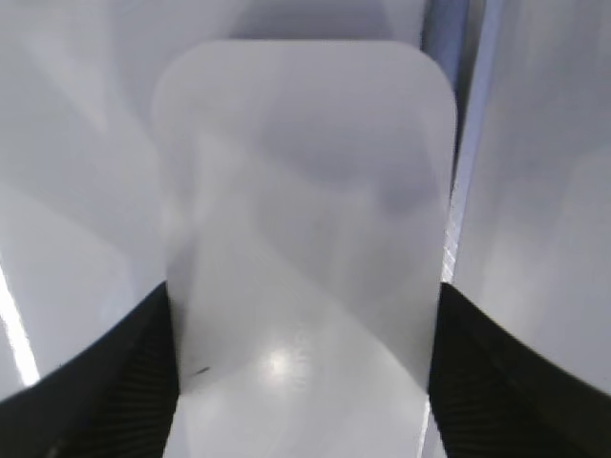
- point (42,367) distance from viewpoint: 0.161 metres
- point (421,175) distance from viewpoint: 0.096 metres
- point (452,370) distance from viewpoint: 0.097 metres
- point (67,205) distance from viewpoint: 0.135 metres
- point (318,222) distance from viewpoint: 0.098 metres
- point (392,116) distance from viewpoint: 0.092 metres
